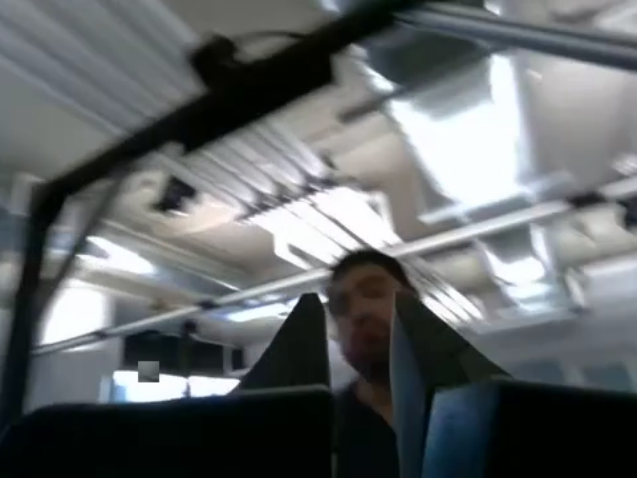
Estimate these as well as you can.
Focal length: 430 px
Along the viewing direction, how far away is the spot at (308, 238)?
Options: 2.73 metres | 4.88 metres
2.73 metres
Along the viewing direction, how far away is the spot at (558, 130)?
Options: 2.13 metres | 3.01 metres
3.01 metres
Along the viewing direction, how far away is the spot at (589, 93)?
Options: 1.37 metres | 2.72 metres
2.72 metres
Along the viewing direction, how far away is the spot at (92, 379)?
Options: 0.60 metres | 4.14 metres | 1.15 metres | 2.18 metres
4.14 metres
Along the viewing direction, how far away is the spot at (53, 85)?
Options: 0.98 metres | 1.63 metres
1.63 metres
